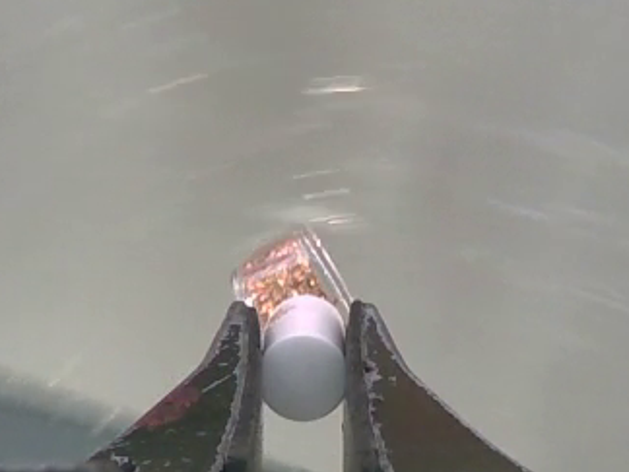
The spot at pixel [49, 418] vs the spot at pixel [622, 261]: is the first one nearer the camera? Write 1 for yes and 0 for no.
0
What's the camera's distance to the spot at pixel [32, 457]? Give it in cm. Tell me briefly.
Somewhere near 38.2 cm.
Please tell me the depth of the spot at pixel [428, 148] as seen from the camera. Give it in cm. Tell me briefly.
Somewhere near 32.5 cm.
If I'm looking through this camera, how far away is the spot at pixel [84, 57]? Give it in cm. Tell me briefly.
Estimated at 34.6 cm.
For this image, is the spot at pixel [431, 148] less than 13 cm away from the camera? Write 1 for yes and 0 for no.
0
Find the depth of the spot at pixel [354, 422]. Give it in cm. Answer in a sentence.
That's 9.6 cm.
